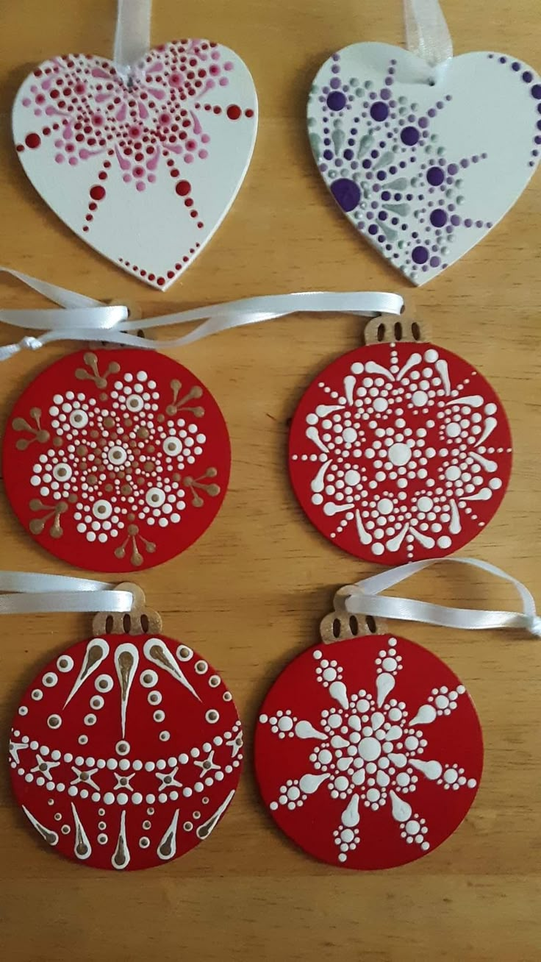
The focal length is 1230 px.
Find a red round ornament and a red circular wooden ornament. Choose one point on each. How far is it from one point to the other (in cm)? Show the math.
Red round ornament: at (125, 750), depth ≈ 40.1 cm
Red circular wooden ornament: at (367, 752), depth ≈ 39.9 cm
Difference across the image ≈ 7.9 cm
Depth difference = 40.1 − 39.9 = 0.2 cm
Total distance = √(difference across the image² + depth difference²) = √(7.9² + 0.2²) = 7.9 cm
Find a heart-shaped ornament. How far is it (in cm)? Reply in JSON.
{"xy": [140, 149], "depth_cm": 41.4}
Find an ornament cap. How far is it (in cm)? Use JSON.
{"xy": [129, 618], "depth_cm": 40.9}
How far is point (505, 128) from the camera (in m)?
0.41
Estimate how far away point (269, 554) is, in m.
0.41
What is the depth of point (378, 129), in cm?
41.6
